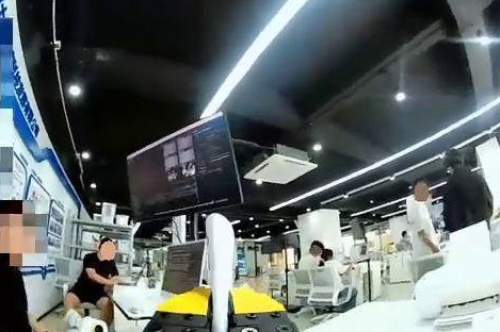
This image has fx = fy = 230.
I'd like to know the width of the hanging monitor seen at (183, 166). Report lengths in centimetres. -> approx. 33.6 centimetres
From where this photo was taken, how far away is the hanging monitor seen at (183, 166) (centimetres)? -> approx. 91.1 centimetres
